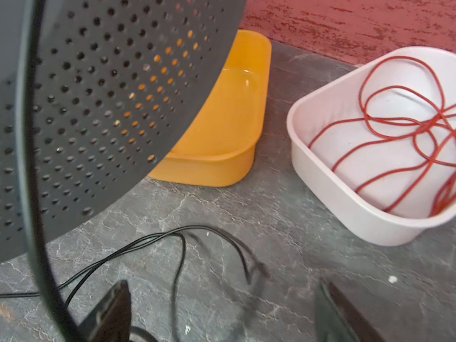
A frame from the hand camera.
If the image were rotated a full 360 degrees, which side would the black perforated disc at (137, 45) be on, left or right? left
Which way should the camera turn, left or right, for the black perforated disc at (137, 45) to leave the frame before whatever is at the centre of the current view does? right
